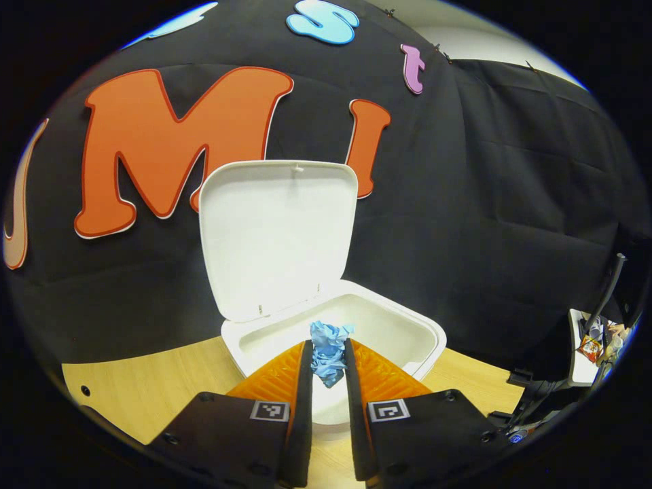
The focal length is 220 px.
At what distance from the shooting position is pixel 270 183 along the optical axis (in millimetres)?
215

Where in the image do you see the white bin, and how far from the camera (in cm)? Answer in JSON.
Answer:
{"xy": [403, 326], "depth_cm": 25.8}

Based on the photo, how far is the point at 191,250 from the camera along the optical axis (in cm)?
35.1

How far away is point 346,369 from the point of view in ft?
0.338

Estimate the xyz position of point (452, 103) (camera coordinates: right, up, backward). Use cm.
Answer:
(50.0, 64.1, -57.4)

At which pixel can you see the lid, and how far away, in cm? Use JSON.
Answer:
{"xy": [274, 231], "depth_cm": 24.0}

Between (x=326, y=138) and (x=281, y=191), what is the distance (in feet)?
0.928

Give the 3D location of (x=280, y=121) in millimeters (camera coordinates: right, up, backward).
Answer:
(-86, 261, -339)

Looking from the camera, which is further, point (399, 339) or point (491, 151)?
point (491, 151)

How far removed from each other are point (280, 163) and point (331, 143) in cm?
28.3

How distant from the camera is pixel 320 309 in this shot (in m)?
0.303

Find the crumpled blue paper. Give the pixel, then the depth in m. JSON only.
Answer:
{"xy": [328, 350], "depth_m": 0.126}

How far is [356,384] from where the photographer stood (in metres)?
0.082

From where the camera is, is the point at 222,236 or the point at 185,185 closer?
the point at 222,236

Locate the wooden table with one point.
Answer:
[151,387]

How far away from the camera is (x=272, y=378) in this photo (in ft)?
0.282

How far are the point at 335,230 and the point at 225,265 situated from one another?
15.9 cm

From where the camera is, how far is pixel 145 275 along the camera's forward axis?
11.61 inches

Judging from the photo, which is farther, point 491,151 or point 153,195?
point 491,151

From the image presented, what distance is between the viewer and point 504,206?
0.564 metres

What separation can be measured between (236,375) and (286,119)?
62.5 centimetres
